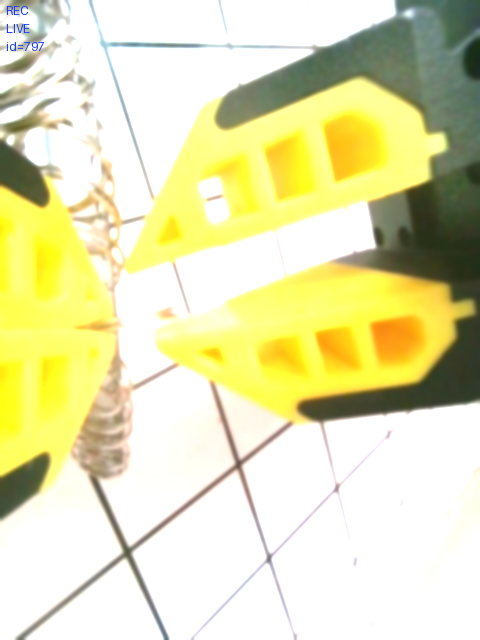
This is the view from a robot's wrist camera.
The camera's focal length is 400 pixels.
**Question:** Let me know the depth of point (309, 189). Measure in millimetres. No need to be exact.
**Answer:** 76 millimetres

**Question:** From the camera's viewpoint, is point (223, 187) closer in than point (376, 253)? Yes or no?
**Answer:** yes

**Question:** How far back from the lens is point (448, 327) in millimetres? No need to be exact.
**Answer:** 78 millimetres

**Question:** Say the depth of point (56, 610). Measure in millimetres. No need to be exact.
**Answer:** 232 millimetres

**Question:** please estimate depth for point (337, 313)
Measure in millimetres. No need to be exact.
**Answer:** 81 millimetres

